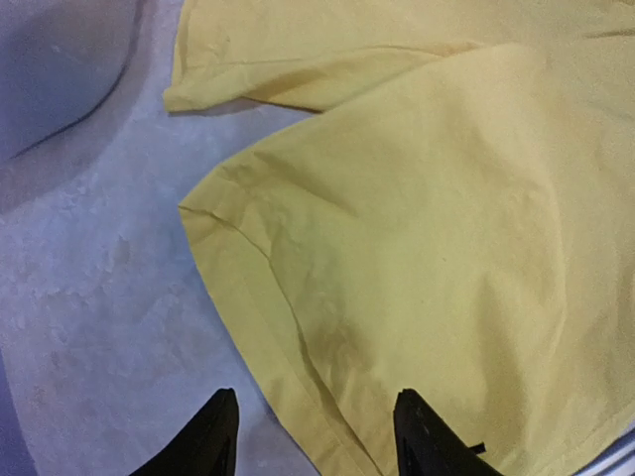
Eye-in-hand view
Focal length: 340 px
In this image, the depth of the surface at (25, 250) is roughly 216 mm.
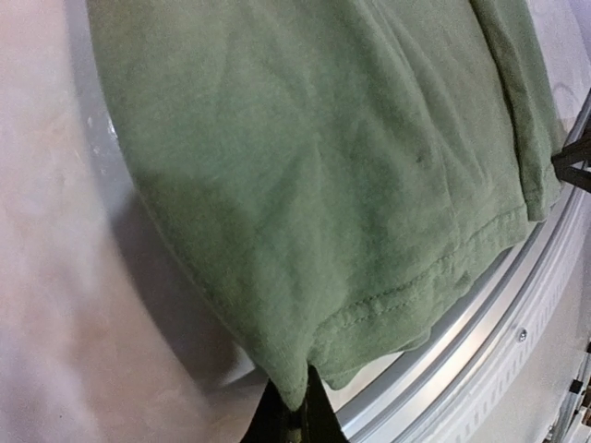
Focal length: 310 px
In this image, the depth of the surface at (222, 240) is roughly 77 mm.
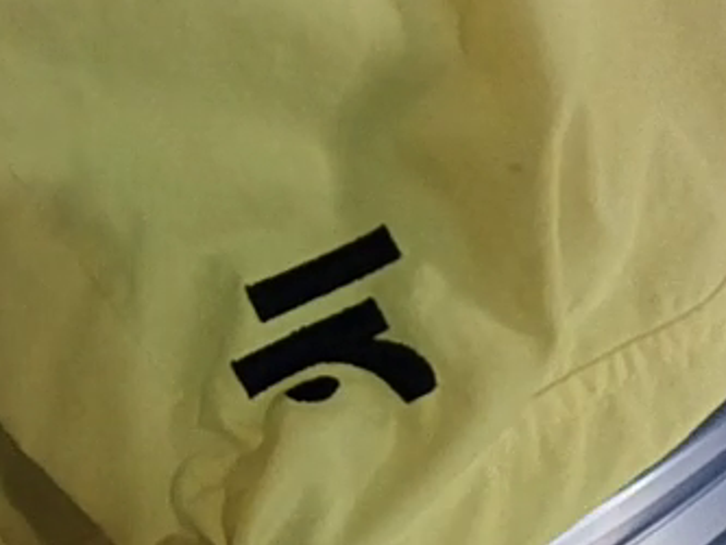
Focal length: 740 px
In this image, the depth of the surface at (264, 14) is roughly 101 mm.
